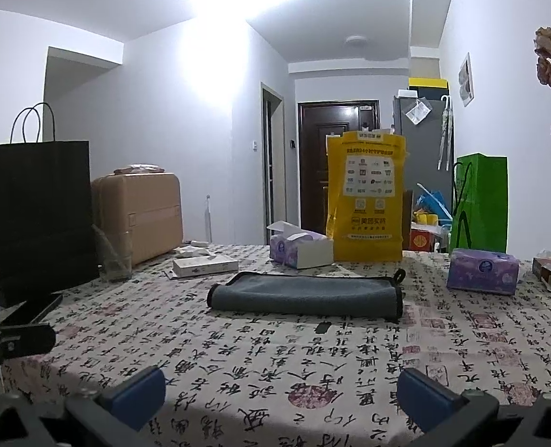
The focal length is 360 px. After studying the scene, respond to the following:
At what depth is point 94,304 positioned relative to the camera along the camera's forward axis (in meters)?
0.573

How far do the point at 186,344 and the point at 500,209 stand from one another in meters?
0.705

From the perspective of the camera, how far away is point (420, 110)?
310.8 cm

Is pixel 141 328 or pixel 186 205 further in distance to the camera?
pixel 186 205

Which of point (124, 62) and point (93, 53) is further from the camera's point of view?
point (124, 62)

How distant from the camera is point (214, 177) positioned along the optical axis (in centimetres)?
331.6

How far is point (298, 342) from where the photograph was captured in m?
0.417

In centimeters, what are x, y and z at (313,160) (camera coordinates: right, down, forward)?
(54.4, -93.2, 519.3)

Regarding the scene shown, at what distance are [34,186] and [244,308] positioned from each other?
504 millimetres

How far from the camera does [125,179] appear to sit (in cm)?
80.5

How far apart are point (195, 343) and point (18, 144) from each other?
54.7 cm

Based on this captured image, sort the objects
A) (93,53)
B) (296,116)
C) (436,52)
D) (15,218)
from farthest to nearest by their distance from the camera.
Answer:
(296,116) → (436,52) → (93,53) → (15,218)

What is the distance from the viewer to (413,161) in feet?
10.476

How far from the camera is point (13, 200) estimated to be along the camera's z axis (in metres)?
0.570

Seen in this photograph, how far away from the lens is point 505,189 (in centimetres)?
68.9

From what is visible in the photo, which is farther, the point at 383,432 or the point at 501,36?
the point at 501,36

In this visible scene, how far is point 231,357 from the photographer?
0.380m

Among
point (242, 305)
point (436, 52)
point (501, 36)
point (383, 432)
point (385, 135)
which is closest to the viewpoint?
point (383, 432)

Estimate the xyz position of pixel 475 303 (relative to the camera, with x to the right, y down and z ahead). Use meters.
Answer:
(0.333, 0.121, 0.517)

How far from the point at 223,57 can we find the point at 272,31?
3.156 feet

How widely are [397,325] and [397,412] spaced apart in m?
0.201

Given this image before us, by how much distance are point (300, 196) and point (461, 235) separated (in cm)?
453.9

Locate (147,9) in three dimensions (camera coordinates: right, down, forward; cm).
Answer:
(-122.5, -215.9, 290.0)
